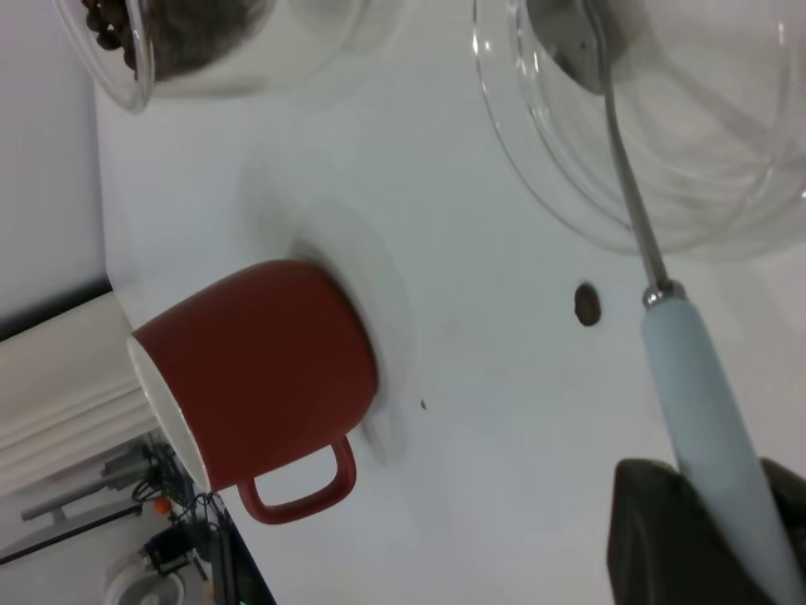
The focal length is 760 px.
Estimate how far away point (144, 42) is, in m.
0.195
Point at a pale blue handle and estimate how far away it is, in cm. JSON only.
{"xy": [707, 417], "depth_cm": 11.0}
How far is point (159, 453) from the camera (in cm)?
219.2
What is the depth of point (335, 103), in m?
0.281
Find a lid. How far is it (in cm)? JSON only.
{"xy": [528, 177], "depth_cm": 21.0}
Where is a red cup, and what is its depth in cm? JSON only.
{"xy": [272, 373], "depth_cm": 32.2}
